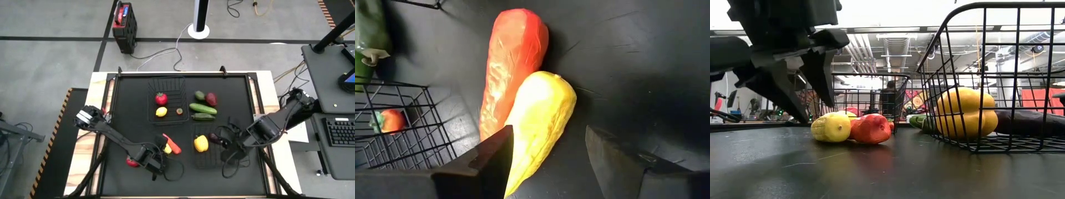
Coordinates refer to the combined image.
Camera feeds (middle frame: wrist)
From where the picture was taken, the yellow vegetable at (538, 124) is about 4.4 inches away.
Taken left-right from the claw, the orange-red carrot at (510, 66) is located 1.0 inches to the left.
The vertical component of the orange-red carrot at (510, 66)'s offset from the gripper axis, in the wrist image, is 1.4 inches up.
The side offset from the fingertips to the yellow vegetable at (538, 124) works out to 0.3 inches to the left.
